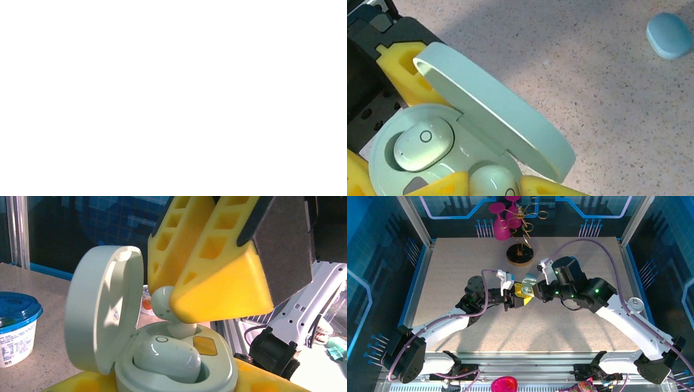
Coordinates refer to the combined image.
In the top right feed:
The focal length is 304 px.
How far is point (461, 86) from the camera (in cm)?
8.1
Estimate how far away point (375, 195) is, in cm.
10.7
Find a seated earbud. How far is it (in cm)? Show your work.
Location: (423, 144)
Edges: (397, 162), (450, 126)
Apparent size = √((450 - 397)² + (162 - 126)²) = 64 px
Physical size ≈ 2.2 cm
Distance from the camera = focal length × physical size / apparent size = 304 × 2.2 / 64 = 10.5 cm
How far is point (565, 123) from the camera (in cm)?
38.8
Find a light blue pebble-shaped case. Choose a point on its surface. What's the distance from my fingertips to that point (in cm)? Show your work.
Where the fingertips would meet: at (496, 190), depth ≈ 9.3 cm
Light blue pebble-shaped case: at (669, 35), depth ≈ 36.5 cm
Forward = object depth - fingertip depth = 36.5 - 9.3 = 27.2 cm
Right of the fingertips ≈ 21.5 cm
Down from the fingertips ≈ -8.6 cm
Straight-line distance = √(forward² + right² + down²) = √(27.2² + 21.5² + (-8.6)²) = 35.7 cm
